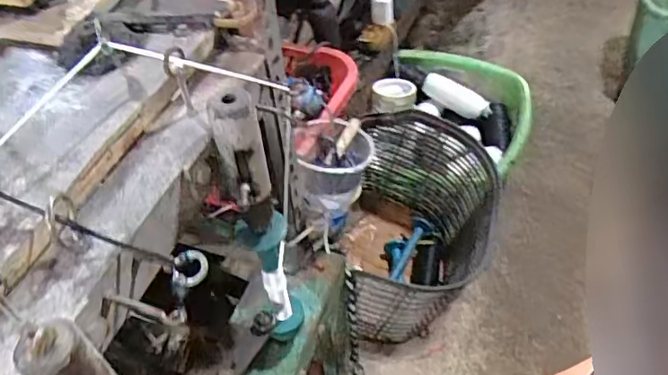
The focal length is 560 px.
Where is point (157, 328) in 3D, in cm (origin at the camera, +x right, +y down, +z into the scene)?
(-17.2, 13.8, 54.2)

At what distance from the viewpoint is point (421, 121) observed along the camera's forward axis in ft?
3.171

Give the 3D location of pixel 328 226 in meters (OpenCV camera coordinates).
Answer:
(-0.007, 0.049, 0.699)

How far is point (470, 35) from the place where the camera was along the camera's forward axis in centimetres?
223.4

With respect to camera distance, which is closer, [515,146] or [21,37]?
[21,37]

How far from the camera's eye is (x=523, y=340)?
143.6cm

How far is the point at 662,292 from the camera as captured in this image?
1.215 m

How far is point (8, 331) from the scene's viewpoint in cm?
31.3

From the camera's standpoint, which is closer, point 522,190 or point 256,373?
point 256,373

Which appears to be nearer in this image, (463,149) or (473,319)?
(463,149)

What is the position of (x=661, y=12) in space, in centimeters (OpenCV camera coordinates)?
(97.6, -52.3, 165.9)

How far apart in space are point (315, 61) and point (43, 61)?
0.471m

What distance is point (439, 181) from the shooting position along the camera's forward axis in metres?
1.059

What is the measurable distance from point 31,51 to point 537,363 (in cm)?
131.2

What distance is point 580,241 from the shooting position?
160.9 cm

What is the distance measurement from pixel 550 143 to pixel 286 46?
48.98 inches

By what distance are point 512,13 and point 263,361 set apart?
207.7 cm

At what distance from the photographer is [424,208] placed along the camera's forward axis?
1.109 metres

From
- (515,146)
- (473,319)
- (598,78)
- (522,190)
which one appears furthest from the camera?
(598,78)

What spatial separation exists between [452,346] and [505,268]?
0.900 ft

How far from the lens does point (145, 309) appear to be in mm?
335

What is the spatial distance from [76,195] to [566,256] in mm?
1471

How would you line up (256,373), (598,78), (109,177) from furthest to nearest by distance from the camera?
(598,78) > (256,373) > (109,177)
